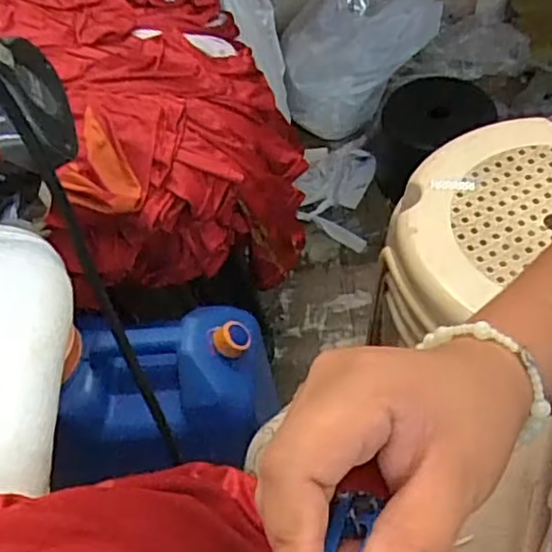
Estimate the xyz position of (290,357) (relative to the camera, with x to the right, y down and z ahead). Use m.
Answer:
(0.027, 0.144, 1.183)

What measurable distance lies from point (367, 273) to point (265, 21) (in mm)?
503

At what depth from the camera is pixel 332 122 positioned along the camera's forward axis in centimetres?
144.5

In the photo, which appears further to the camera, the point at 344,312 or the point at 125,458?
the point at 344,312

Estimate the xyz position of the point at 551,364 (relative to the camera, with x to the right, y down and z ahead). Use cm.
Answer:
(11.2, 3.6, 26.2)

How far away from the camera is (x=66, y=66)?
2.566ft

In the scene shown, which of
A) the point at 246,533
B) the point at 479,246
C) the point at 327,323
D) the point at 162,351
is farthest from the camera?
the point at 327,323

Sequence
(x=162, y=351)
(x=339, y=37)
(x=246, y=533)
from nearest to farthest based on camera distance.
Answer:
(x=246, y=533)
(x=162, y=351)
(x=339, y=37)

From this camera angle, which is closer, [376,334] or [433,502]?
[433,502]

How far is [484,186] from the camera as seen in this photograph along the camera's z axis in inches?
27.37

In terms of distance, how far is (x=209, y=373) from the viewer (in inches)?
29.34

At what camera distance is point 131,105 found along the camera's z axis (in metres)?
0.77

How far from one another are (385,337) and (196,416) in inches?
10.42

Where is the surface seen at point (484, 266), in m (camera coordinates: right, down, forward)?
(0.206, -0.009, 0.638)

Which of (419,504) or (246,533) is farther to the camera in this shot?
(246,533)

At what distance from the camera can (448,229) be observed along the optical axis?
0.67 m

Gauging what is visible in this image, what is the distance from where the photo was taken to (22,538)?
275mm

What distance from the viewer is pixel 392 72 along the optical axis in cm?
145.1

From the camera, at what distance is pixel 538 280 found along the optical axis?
31.4cm

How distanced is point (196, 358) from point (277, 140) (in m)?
0.35

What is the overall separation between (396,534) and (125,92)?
67.6 cm

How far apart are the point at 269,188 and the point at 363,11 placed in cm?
69.3

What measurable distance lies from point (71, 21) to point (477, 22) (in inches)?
40.97
